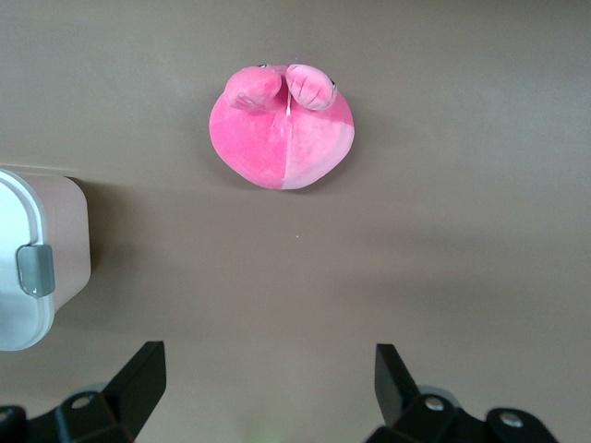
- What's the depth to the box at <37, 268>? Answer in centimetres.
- 40.6 cm
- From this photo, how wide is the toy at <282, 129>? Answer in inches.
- 7.2 in
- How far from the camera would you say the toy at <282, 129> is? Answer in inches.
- 15.5 in
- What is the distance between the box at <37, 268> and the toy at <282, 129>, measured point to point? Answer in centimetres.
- 32.2 cm
